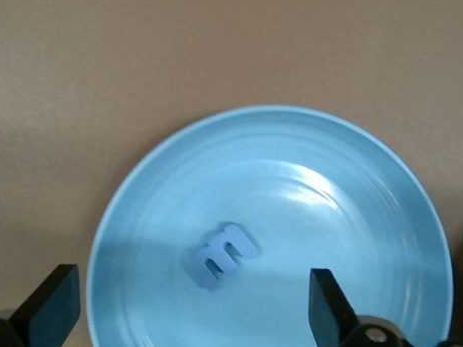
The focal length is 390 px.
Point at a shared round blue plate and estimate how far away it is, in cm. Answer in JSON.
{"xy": [379, 226], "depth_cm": 22.5}
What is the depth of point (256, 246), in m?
0.226
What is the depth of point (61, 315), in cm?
13.4
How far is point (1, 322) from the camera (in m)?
0.109
